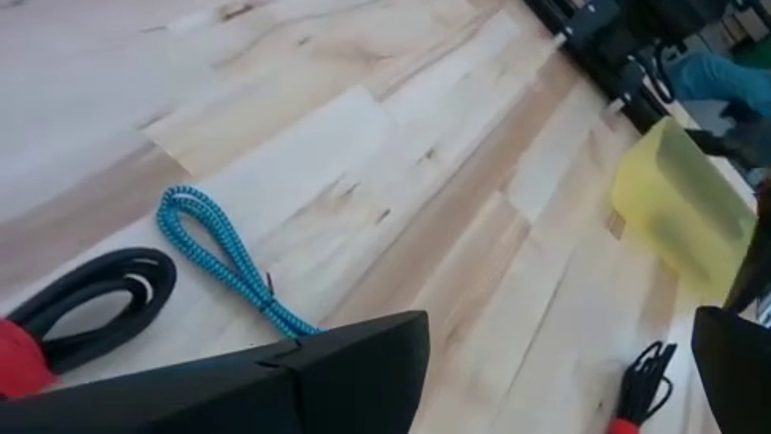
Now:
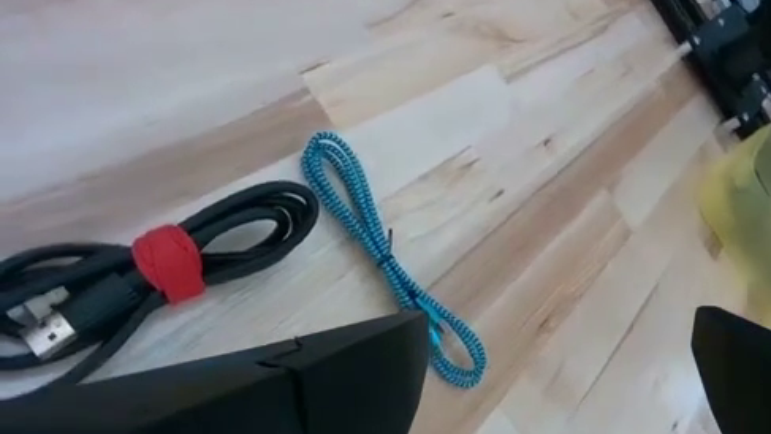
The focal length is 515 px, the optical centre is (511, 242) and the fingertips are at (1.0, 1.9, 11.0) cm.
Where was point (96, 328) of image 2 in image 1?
out of view
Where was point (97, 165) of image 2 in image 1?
out of view
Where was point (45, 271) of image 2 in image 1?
out of view
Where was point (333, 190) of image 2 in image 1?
[197, 244]
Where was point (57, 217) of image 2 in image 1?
out of view
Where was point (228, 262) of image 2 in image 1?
[78, 345]
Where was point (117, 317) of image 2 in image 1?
out of view
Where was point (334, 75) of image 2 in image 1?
[183, 123]
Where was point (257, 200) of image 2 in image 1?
[101, 273]
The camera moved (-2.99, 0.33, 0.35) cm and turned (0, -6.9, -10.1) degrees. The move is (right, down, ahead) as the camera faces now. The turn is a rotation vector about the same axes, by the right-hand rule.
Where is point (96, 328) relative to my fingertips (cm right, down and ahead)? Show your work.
In image 1: out of view, so can't triangulate
Estimated depth ≈ 18.6 cm
Right of the camera ≈ -15.2 cm
Down from the camera ≈ 3.2 cm
From the fingertips = (right, down, depth) − fingertips = (-15.2, 3.2, 18.6) − (1.0, 1.9, 11.0) = (-16.2, 1.3, 7.6) cm
Between the fingers? no
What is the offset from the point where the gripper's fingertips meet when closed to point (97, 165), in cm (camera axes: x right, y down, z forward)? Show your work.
In image 1: out of view, so can't triangulate
Estimated depth ≈ 21.2 cm
Right of the camera ≈ -17.3 cm
Down from the camera ≈ -3.2 cm
From the fingertips = (right, down, depth) − fingertips = (-17.3, -3.2, 21.2) − (1.0, 1.9, 11.0) = (-18.3, -5.1, 10.2) cm
Between the fingers? no
